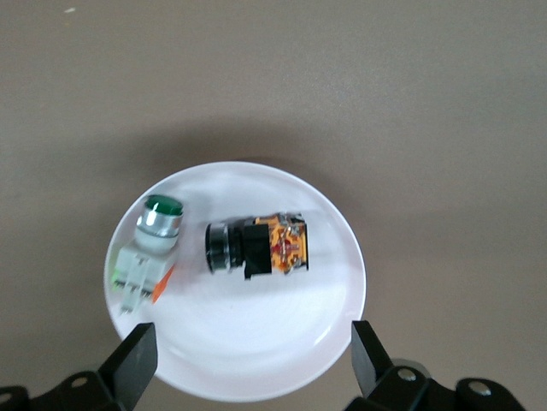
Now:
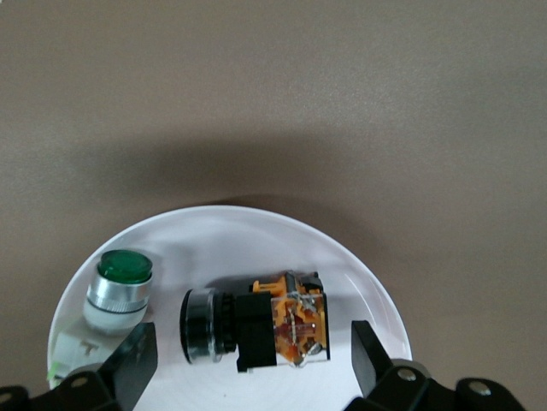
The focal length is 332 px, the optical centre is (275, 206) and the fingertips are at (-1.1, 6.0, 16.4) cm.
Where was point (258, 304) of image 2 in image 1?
[259, 230]
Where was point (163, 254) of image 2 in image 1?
[189, 199]
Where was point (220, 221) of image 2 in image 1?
[231, 175]
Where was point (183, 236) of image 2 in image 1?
[203, 186]
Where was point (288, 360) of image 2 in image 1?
[280, 270]
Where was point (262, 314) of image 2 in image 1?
[262, 237]
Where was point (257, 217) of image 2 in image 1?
[258, 171]
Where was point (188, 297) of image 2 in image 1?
[209, 228]
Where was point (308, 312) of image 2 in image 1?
[294, 237]
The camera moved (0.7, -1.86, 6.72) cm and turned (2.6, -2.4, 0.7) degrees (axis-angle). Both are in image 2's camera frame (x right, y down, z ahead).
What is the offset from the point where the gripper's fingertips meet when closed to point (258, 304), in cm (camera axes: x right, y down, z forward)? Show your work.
Match in image 1: (259, 230)
Lens distortion: small
With the camera's turn undone = (259, 230) rotated by (-2.6, 2.4, -0.7) degrees = (273, 245)
Shift in y = 245 - 304 = -59 px
Pixels from centre = 245 - 206 = 39 px
Depth = (focal length * move down - pixels from centre * move ahead) / shift = (332 * (-1.86) - 39 * 6.72) / (-59) = (-617.52 - 262.08) / (-59) = -879.6 / (-59) = 14.9 cm
Right of the camera = (x - centre x) * depth / focal length = (258 - 275) * 14.9 / 332 = -0.8 cm
Down from the camera = (y - centre y) * depth / focal length = (304 - 206) * 14.9 / 332 = 4.4 cm
Offset = (right, down, depth) - fingertips = (-0.8, 4.4, 14.9) - (-1.1, 6.0, 16.4) = (0.3, -1.6, -1.5) cm
Would closing now pinch that exact spot? maybe
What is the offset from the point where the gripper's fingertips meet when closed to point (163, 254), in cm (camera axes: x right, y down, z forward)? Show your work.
Match in image 1: (189, 199)
Lens distortion: small
With the camera's turn undone = (189, 199) rotated by (-2.6, 2.4, -0.7) degrees = (204, 215)
Shift in x = 204 - 163 = 41 px
Pixels from centre = 204 - 275 = -71 px
Depth = (focal length * move right - pixels from centre * move ahead) / shift = (332 * 0.7 - (-71) * 6.72) / 41 = (232.4 - (-477.12)) / 41 = 709.52 / 41 = 17.3 cm
Right of the camera = (x - centre x) * depth / focal length = (163 - 275) * 17.3 / 332 = -5.8 cm
Down from the camera = (y - centre y) * depth / focal length = (254 - 206) * 17.3 / 332 = 2.5 cm
Offset = (right, down, depth) - fingertips = (-5.8, 2.5, 17.3) - (-1.1, 6.0, 16.4) = (-4.7, -3.5, 0.9) cm
Would closing now pinch that exact spot? no
